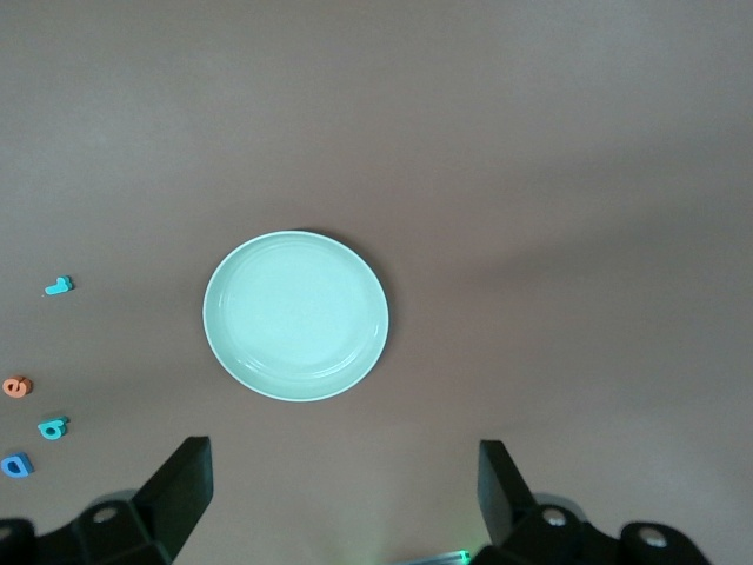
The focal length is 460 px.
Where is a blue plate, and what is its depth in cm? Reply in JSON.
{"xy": [297, 320], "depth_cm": 50.8}
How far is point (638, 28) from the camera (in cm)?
42.3
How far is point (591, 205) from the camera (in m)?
0.475
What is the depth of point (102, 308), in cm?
50.6
